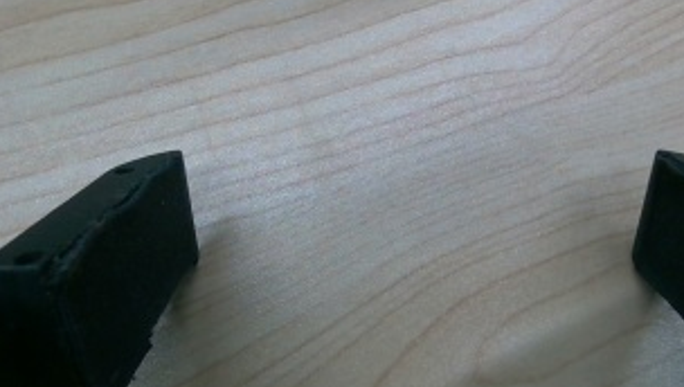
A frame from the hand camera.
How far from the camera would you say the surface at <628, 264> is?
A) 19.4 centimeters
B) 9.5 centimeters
B
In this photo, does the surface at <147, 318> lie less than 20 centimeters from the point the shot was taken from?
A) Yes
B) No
A
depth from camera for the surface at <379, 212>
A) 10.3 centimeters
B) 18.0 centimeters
A
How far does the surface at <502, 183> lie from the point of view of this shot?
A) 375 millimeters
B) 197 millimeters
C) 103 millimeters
C
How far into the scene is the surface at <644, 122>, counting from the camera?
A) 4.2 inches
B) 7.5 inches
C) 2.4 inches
A
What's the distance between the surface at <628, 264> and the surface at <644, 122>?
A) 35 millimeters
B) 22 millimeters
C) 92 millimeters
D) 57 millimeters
A
